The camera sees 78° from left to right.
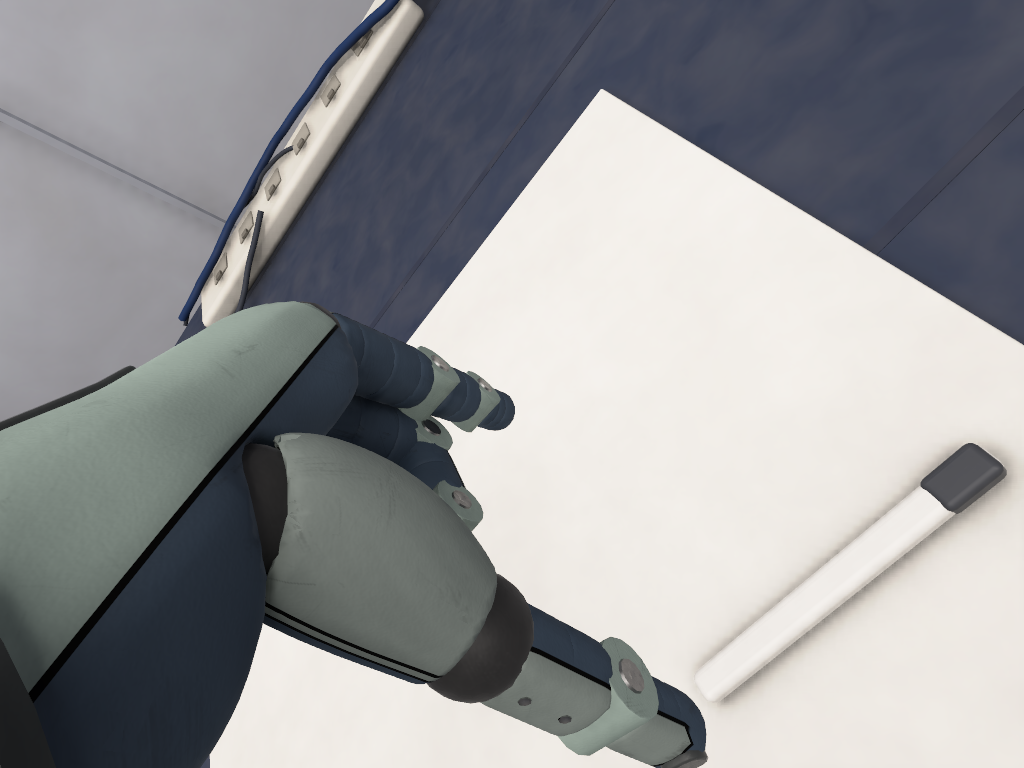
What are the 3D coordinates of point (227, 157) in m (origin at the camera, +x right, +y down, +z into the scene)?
(-0.610, -0.486, 1.368)

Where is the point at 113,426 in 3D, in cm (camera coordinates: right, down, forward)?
(-4.2, 0.4, 6.7)

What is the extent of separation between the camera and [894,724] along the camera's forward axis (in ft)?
0.737

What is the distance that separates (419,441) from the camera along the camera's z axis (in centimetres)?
14.9

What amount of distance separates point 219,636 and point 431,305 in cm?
49.2

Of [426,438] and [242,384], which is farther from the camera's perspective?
[426,438]

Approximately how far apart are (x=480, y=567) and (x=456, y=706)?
1.069 feet

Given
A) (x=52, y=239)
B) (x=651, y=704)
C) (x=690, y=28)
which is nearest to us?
(x=651, y=704)

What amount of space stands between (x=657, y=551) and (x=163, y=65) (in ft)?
4.486

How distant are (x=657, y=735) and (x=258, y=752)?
1.663ft

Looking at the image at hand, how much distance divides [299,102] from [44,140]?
62.7cm

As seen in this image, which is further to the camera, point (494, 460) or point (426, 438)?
point (494, 460)

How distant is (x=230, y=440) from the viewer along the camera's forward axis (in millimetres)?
76

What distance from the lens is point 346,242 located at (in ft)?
2.366

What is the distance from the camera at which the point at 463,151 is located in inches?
23.48

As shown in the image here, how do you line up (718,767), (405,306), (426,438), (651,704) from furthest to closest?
(405,306)
(718,767)
(426,438)
(651,704)

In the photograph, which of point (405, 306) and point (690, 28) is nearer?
point (690, 28)

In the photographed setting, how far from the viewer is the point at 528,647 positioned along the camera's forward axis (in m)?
0.093

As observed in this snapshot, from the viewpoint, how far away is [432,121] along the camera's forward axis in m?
0.666

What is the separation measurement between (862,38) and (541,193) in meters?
0.222

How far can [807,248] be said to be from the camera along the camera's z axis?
30.9 centimetres

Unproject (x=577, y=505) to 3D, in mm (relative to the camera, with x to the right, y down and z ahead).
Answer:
(37, 68, 357)

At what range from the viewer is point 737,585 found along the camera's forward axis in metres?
0.279
